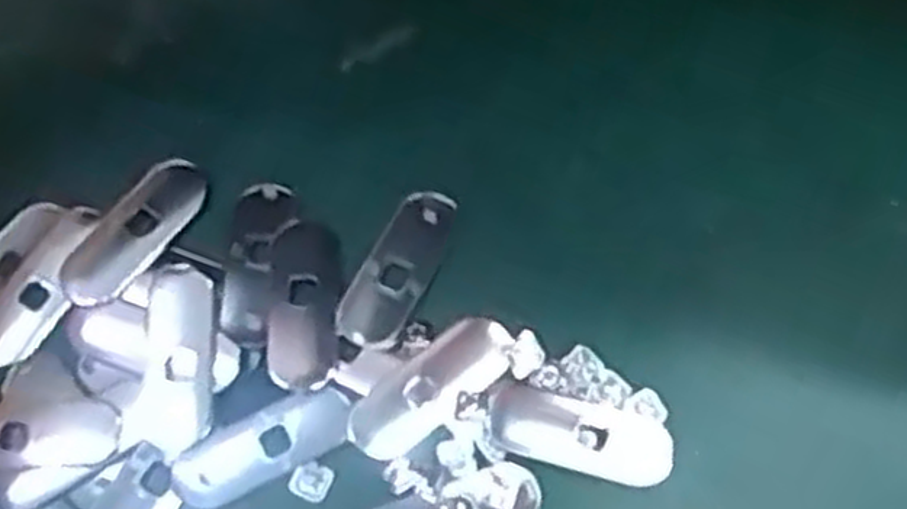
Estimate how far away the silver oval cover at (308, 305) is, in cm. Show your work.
Edges: (308, 220), (298, 392)
Real span ≈ 4.9 cm
Span in pixels = √((308 - 298)² + (392 - 220)²) = 172 px
Focal length ≈ 1100 px
Distance from the camera = focal length · real span / span in pixels = 1100 · 4.9 / 172 = 31.3 cm
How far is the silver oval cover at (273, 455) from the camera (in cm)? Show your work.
Edges: (174, 491), (352, 405)
Real span ≈ 5.4 cm
Span in pixels = √((352 - 174)² + (491 - 405)²) = 198 px
Distance from the camera = focal length · real span / span in pixels = 1100 · 5.4 / 198 = 30.0 cm
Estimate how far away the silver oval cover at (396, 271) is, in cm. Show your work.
Edges: (438, 193), (355, 347)
Real span ≈ 5.0 cm
Span in pixels = √((438 - 355)² + (347 - 193)²) = 175 px
Distance from the camera = focal length · real span / span in pixels = 1100 · 5.0 / 175 = 31.4 cm
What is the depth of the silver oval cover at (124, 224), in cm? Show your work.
Edges: (68, 302), (200, 170)
Real span ≈ 5.4 cm
Span in pixels = √((200 - 68)² + (302 - 170)²) = 187 px
Distance from the camera = focal length · real span / span in pixels = 1100 · 5.4 / 187 = 31.8 cm
